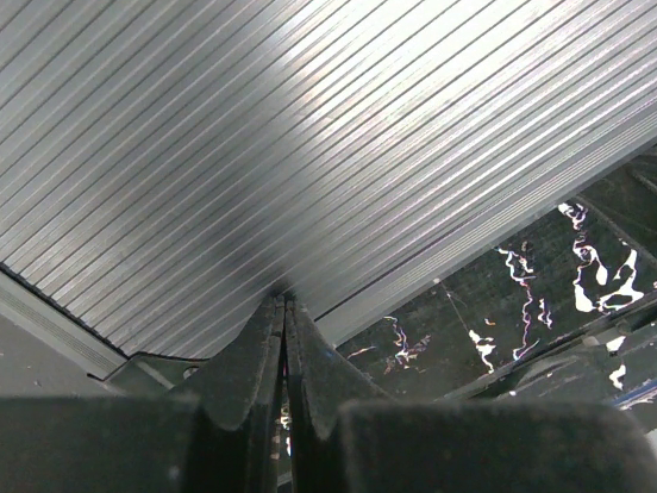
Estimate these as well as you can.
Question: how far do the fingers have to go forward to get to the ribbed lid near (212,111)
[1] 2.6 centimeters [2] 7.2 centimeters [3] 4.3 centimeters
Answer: 3

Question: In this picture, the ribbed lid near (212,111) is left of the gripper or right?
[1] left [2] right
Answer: 1

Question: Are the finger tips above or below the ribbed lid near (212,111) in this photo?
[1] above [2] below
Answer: 2

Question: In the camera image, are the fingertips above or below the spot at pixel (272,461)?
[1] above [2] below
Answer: 1

